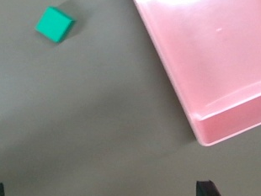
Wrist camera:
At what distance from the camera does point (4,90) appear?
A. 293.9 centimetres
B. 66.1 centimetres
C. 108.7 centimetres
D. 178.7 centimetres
B. 66.1 centimetres
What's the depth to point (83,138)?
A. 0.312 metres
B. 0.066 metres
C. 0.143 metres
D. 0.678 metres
D. 0.678 metres
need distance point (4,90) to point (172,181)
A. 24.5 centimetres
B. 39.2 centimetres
B. 39.2 centimetres
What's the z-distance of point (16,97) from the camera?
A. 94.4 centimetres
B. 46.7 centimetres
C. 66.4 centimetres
C. 66.4 centimetres
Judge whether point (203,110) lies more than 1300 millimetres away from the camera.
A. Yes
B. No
B. No
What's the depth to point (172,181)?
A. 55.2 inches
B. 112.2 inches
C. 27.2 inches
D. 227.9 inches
C. 27.2 inches
